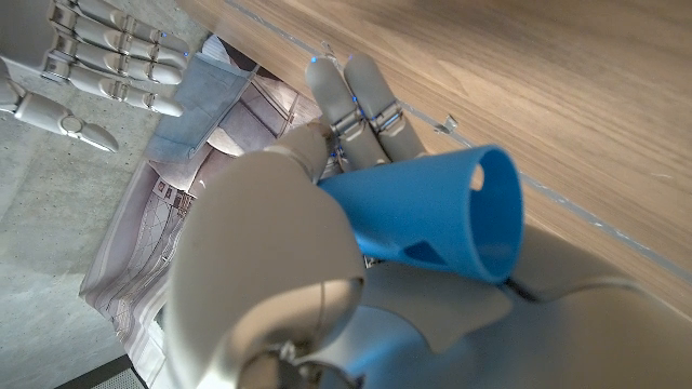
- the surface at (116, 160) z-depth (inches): 30.1
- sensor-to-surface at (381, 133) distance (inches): 4.7
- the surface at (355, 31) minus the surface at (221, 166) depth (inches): -18.8
